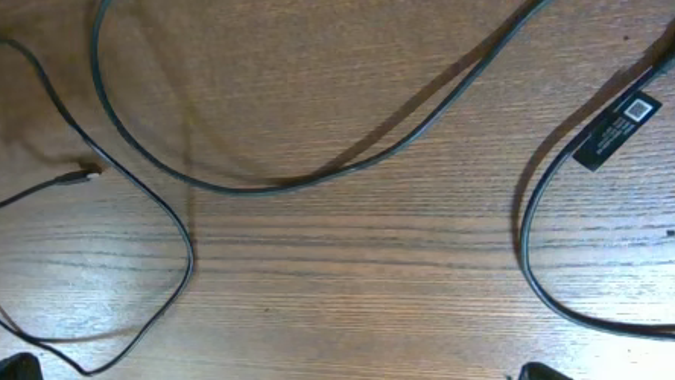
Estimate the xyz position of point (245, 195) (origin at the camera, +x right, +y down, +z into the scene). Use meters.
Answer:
(-0.052, 0.003, 0.271)

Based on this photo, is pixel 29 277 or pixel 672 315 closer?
pixel 672 315

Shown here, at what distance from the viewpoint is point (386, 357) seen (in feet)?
0.950

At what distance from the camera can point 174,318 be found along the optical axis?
1.020 ft

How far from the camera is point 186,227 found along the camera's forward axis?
0.939 ft

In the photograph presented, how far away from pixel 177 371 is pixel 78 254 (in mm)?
104

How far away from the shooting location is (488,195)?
24.8 centimetres

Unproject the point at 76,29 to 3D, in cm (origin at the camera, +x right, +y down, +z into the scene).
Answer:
(-14.4, -8.9, 25.9)

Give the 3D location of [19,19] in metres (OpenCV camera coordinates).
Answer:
(-0.181, -0.098, 0.263)

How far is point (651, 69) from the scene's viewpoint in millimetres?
218

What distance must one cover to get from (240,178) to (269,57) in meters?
0.068

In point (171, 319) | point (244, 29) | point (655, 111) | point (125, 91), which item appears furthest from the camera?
point (171, 319)

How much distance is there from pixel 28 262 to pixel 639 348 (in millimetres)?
371

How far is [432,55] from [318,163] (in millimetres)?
76

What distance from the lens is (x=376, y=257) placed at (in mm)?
270

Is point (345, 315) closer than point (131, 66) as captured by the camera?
No

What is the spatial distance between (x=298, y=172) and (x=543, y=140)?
0.385 ft

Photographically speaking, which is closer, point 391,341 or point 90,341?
point 391,341

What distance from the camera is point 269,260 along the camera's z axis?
0.283 metres

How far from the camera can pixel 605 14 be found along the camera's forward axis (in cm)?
21.5

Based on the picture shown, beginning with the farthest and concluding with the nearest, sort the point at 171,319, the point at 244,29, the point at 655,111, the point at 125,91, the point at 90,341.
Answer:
the point at 90,341 > the point at 171,319 > the point at 125,91 > the point at 244,29 > the point at 655,111

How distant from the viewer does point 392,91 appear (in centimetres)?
24.0

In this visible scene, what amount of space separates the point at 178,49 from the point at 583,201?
0.211 metres
